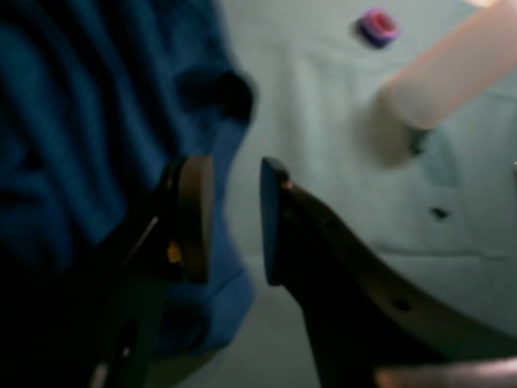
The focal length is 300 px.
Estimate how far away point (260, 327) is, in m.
0.20
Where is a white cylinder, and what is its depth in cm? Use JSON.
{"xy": [459, 69], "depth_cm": 29.8}
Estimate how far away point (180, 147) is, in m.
0.22
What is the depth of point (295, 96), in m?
0.30
